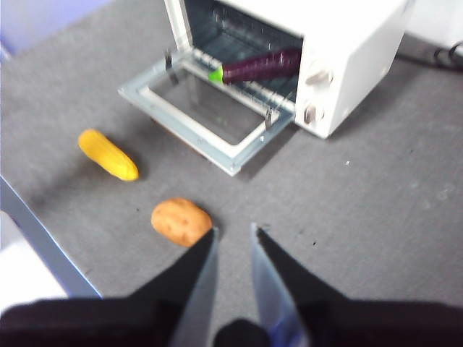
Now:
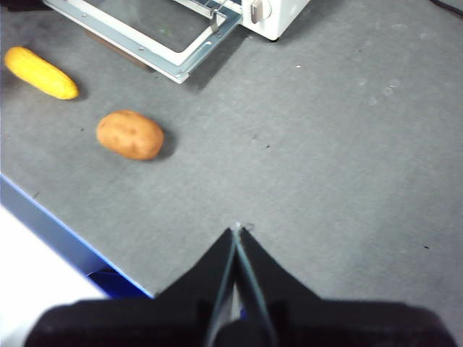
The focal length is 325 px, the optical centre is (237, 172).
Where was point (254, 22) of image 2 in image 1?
[306, 122]
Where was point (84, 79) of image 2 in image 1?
[145, 160]
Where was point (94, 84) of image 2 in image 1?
[153, 167]
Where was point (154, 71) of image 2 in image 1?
[209, 160]
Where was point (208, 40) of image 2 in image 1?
[261, 135]
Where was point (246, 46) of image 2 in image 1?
[297, 139]
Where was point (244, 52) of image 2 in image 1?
[295, 144]
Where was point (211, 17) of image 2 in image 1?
[266, 117]
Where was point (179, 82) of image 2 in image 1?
[232, 174]
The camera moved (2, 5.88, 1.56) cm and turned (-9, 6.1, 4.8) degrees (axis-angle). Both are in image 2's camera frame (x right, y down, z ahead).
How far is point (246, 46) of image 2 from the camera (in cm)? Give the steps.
In image 1: (297, 139)
Lens distortion: small
Corrected for the turn = (297, 139) rotated by (9, -6.1, -4.8) degrees = (258, 83)
Disparity in y = 83 - 46 = 37 px
Pixels from centre = 83 - 172 = -89 px
Depth = (focal length × move down - pixels from centre × move ahead) / disparity = (325 × 5.88 - (-89) × 1.56) / 37 = (1911 - (-138.84)) / 37 = 2049.84 / 37 = 55.4 cm
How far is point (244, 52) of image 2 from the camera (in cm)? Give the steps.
In image 1: (295, 144)
Lens distortion: small
Corrected for the turn = (295, 144) rotated by (9, -6.1, -4.8) degrees = (256, 89)
Disparity in y = 89 - 52 = 37 px
Pixels from centre = 89 - 172 = -83 px
Depth = (focal length × move down - pixels from centre × move ahead) / disparity = (325 × 5.88 - (-83) × 1.56) / 37 = (1911 - (-129.48)) / 37 = 2040.48 / 37 = 55.1 cm
